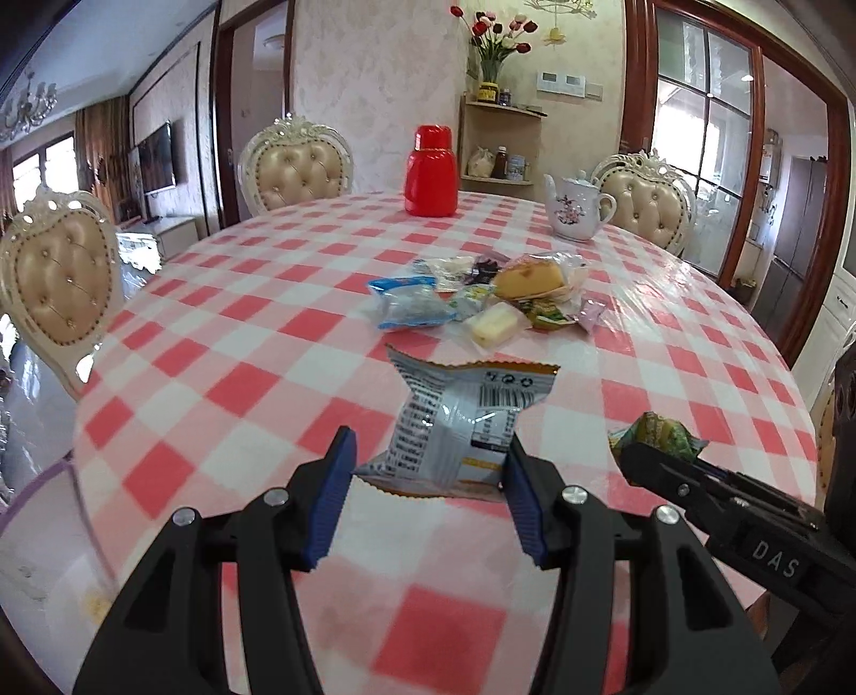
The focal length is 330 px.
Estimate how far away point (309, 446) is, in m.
0.219
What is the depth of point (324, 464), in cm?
9.3
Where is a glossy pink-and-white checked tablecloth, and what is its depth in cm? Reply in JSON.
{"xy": [240, 342], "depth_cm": 31.4}
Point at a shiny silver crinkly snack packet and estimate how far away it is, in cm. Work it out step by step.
Position in the image: (455, 422)
Endpoints: (447, 497), (464, 363)
Size in the image = √((464 − 447)² + (497 − 363)²) = 135 px
Physical size ≈ 4.5 cm
Depth = focal length × physical size / size in the image = 330 × 4.5 / 135 = 11.0 cm
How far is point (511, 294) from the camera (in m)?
0.388
